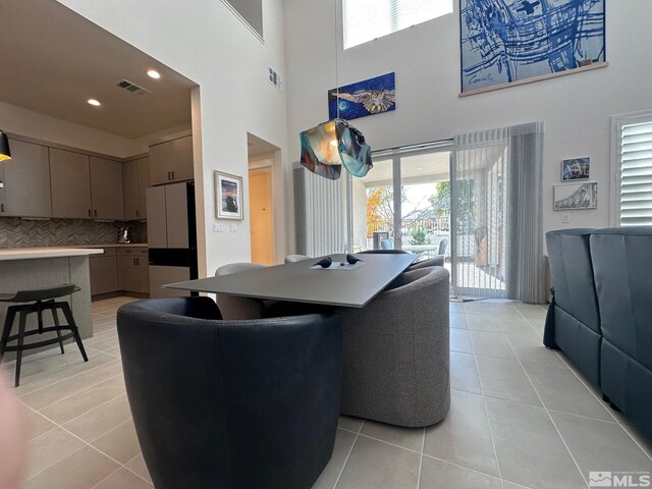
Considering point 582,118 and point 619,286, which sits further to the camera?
point 582,118

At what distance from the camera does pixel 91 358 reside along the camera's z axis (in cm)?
225

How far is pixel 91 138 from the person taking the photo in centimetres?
461

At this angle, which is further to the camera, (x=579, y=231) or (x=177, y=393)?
(x=579, y=231)

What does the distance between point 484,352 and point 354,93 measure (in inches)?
168

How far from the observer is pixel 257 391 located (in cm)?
78

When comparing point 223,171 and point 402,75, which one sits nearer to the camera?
point 223,171

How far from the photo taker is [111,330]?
2.95 m

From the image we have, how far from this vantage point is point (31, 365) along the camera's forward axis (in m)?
2.15

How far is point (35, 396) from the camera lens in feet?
5.60

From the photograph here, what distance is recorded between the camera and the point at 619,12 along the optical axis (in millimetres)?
3203

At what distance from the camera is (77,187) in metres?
4.29

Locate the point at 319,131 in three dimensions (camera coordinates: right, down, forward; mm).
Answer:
(-52, -889, 2143)

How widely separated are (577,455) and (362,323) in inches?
40.8

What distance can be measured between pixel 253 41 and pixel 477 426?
209 inches

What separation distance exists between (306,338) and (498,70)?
4.60 metres

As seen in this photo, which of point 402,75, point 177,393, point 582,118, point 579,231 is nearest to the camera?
point 177,393

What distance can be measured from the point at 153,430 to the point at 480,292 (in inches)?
159

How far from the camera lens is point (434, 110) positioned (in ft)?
13.3

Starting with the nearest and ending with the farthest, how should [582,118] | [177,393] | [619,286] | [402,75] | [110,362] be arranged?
[177,393] → [619,286] → [110,362] → [582,118] → [402,75]

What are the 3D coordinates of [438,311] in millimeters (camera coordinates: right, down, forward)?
(549, 325, 1322)

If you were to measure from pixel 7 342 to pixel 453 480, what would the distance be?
319 cm

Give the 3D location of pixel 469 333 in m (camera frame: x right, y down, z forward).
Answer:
(1.36, 0.85, 2.57)
